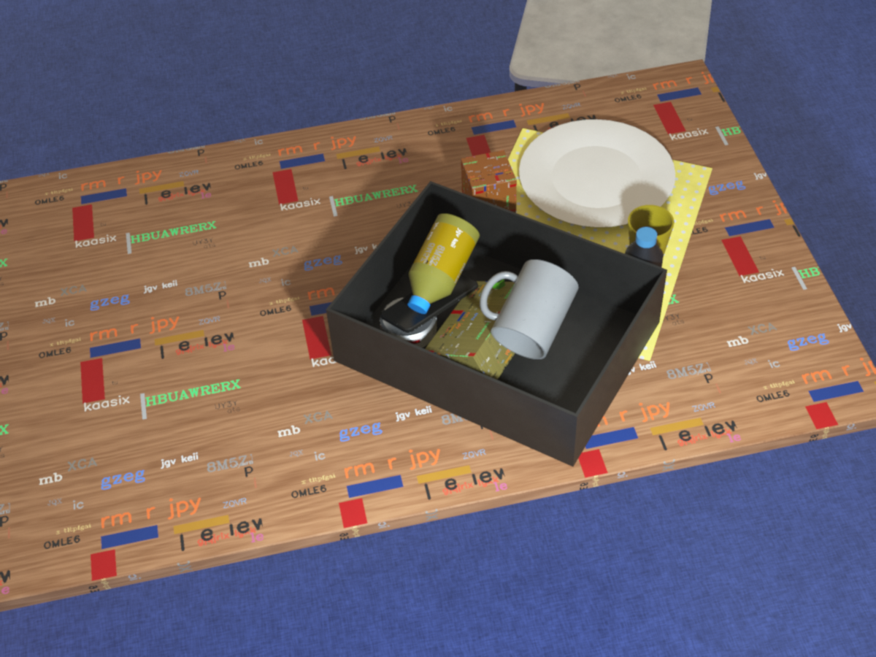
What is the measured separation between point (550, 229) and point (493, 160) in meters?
0.165

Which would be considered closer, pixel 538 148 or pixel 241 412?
pixel 241 412

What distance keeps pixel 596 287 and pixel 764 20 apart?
2112mm

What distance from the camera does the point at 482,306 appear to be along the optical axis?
1.822 meters

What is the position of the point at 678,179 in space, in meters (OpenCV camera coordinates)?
(0.405, -0.250, 2.163)

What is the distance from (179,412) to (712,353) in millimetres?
797

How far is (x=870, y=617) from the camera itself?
2.553 metres

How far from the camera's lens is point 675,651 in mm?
2523

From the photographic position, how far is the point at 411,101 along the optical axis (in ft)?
11.826

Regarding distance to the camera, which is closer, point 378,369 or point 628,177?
point 378,369

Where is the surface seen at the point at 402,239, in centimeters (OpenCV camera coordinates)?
(-5.5, -13.8, 198.8)

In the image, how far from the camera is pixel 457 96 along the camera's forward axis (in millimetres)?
3609

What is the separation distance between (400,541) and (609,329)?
93.5cm

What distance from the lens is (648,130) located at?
2248 mm

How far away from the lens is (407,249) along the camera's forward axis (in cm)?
202.1

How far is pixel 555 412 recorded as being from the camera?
1.730 m

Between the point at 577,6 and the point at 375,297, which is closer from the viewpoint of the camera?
the point at 375,297
